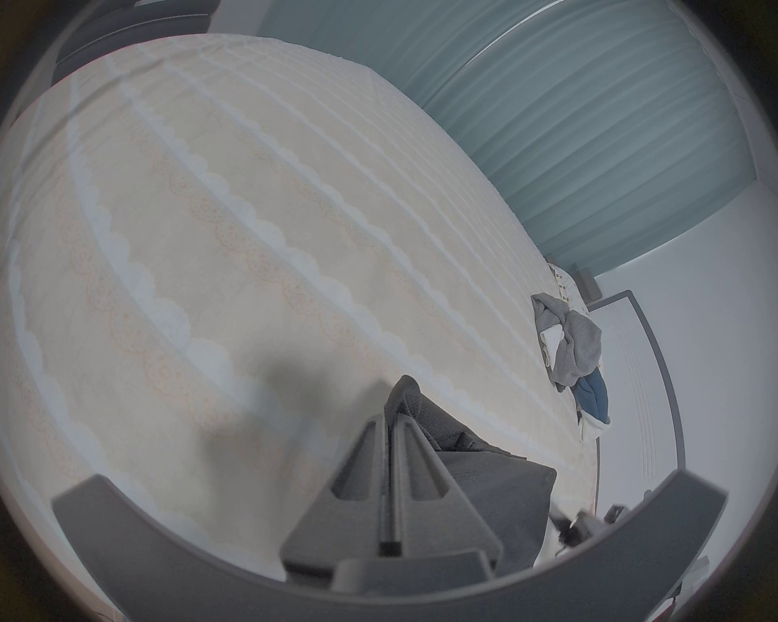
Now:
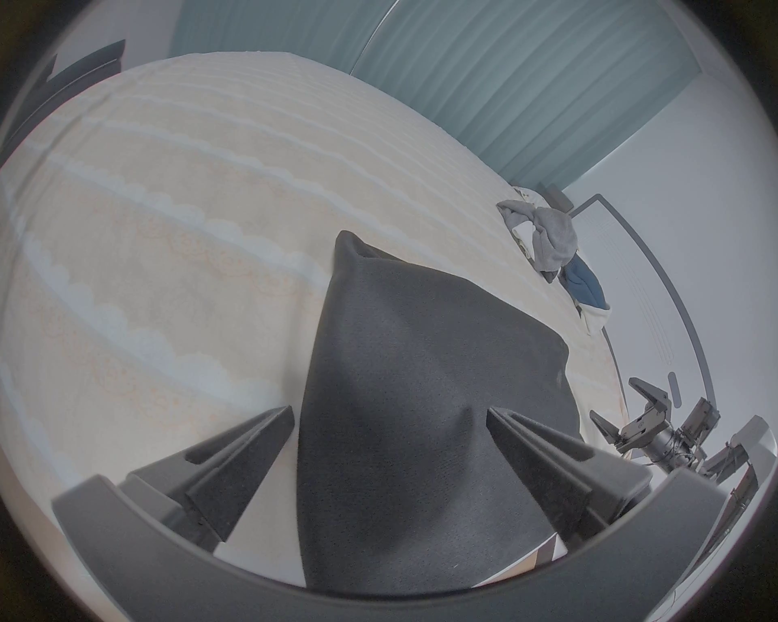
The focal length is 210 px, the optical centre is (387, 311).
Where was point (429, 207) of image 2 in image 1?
[466, 318]
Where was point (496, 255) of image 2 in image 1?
[518, 374]
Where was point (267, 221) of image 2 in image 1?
[267, 354]
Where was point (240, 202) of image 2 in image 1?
[238, 313]
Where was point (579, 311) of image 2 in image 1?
[579, 418]
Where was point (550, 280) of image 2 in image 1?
[561, 389]
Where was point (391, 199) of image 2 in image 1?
[428, 310]
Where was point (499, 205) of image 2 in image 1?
[533, 298]
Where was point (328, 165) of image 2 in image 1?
[368, 251]
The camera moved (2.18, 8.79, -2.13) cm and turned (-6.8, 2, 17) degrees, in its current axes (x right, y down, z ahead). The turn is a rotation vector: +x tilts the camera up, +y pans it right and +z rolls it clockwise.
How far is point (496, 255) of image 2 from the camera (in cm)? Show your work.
In image 1: (518, 374)
Lens distortion: too large to triangulate
Depth by eye ≈ 29.9 cm
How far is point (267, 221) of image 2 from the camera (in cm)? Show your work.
In image 1: (267, 354)
Lens distortion: too large to triangulate
Depth by eye ≈ 12.1 cm
